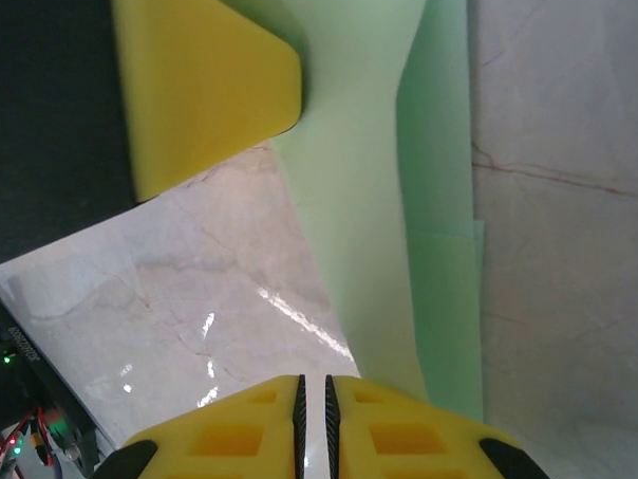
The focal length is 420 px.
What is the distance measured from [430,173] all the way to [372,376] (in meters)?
0.053

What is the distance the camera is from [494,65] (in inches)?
2.57

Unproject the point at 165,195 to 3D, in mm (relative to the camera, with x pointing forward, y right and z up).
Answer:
(136, -51, 15)

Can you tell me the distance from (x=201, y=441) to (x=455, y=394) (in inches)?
2.08

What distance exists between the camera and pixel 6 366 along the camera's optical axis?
1.051ft

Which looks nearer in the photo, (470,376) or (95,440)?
(470,376)

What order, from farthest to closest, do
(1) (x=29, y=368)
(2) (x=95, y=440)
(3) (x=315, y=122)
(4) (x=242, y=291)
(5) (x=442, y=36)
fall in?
(1) (x=29, y=368)
(2) (x=95, y=440)
(4) (x=242, y=291)
(3) (x=315, y=122)
(5) (x=442, y=36)

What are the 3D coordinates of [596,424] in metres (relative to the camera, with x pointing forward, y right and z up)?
(0.073, 0.048, -0.032)

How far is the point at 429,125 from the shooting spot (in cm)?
7.3

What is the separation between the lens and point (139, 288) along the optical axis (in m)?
0.171

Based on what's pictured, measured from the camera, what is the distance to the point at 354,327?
0.331ft

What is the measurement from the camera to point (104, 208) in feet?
0.199

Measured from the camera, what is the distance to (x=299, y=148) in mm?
93

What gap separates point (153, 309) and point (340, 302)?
10.0 cm

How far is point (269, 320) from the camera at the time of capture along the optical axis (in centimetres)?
12.2

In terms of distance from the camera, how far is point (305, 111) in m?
0.089

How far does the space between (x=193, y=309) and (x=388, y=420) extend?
0.097 metres

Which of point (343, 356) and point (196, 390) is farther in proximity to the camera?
point (196, 390)

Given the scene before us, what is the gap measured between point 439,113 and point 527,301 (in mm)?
36

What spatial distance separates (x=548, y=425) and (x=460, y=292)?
0.030m

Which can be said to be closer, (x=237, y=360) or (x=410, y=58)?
(x=410, y=58)

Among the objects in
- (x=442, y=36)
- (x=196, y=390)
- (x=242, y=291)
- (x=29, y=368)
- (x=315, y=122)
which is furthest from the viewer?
(x=29, y=368)

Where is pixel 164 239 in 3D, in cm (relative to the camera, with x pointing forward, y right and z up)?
(14.6, -5.5, 0.0)
